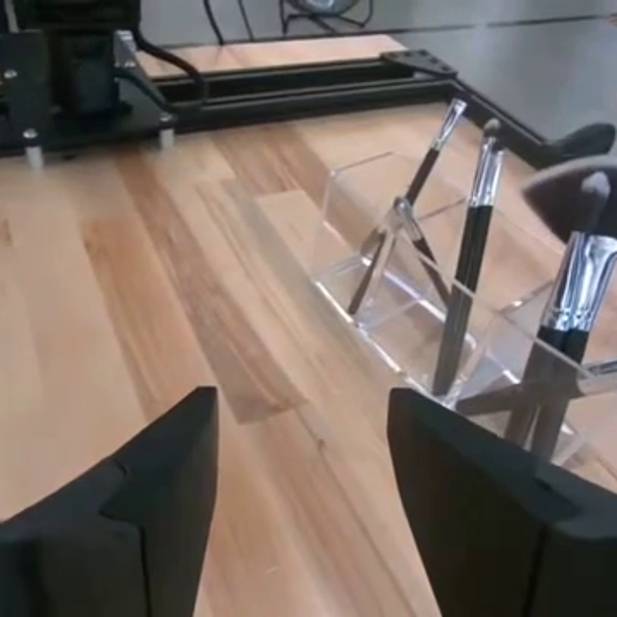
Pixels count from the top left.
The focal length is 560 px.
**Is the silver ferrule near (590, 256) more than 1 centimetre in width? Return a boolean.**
True

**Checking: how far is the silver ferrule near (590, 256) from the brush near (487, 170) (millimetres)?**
73 millimetres.

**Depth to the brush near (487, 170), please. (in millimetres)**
296 millimetres.

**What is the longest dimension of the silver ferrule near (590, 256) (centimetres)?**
4.4 centimetres.

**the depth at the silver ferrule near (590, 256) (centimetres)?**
25.0 centimetres.

